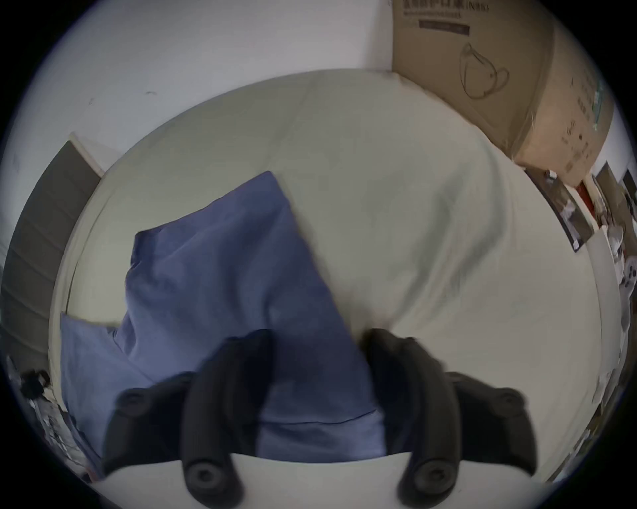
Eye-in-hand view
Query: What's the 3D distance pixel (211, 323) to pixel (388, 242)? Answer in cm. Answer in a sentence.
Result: Pixel (211, 323) and pixel (388, 242) sit about 14.1 centimetres from each other.
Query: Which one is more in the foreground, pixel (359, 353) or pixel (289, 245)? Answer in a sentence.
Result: Weighing pixel (359, 353) against pixel (289, 245) for camera distance, the nearer is pixel (359, 353).
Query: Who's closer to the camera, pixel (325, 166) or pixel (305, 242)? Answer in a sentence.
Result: Looking at pixel (325, 166) and pixel (305, 242), the camera sits closer to pixel (305, 242).
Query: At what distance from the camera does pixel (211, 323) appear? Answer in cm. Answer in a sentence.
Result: The depth of pixel (211, 323) is 11.7 centimetres.
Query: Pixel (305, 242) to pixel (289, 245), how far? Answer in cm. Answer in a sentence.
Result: Taking depth into account, pixel (305, 242) and pixel (289, 245) are 1.2 centimetres apart.
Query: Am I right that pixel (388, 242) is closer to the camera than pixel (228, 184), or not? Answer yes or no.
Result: yes
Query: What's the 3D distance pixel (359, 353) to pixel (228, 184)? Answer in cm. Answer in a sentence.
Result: The vector from pixel (359, 353) to pixel (228, 184) has a length of 19.4 centimetres.
